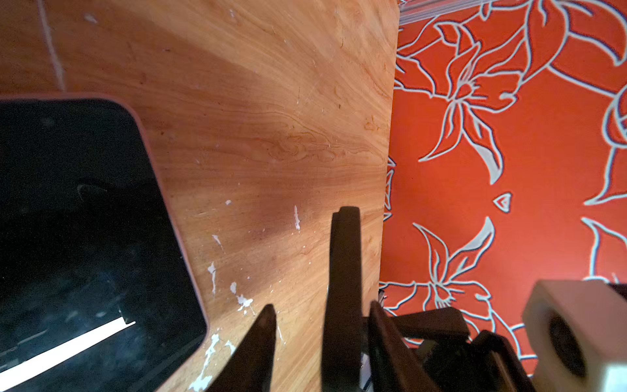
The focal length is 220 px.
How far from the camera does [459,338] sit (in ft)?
0.459

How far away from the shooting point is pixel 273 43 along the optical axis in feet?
0.630

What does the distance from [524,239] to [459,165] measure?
20.1cm

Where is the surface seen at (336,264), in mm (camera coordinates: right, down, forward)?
(7, 27, 85)

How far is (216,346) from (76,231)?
4.95 inches

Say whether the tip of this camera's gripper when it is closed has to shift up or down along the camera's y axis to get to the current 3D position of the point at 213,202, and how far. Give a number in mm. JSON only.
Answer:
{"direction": "up", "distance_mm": 42}

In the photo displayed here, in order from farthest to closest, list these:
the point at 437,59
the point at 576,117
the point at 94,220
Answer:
1. the point at 437,59
2. the point at 576,117
3. the point at 94,220

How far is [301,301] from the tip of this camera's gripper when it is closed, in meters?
0.191

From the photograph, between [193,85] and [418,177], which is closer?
[193,85]

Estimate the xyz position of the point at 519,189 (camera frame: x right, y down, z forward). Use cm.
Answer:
(44.8, 0.3, 49.1)

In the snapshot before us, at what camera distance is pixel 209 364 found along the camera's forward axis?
166 mm

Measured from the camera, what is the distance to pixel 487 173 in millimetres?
519

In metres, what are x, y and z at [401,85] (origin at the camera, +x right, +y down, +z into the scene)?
(0.228, -0.264, 0.606)

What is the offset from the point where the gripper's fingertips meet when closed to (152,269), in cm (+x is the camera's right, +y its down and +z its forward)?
(-8.9, -1.0, 2.4)

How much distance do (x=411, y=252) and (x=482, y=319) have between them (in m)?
0.210

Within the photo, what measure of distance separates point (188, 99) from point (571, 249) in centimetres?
70.3

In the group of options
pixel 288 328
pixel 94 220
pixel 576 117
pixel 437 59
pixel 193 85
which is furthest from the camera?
pixel 437 59

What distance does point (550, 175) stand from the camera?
46.3 cm

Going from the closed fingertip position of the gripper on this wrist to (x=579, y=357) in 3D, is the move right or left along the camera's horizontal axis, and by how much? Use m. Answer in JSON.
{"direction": "right", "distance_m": 0.096}

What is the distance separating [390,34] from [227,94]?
461 millimetres

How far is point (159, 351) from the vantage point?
0.412 feet

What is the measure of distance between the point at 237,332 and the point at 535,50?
71.1cm

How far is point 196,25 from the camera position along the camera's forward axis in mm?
136

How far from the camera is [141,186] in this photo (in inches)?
4.36

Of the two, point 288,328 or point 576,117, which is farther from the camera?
point 576,117

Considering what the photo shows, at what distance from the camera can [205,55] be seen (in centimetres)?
14.3
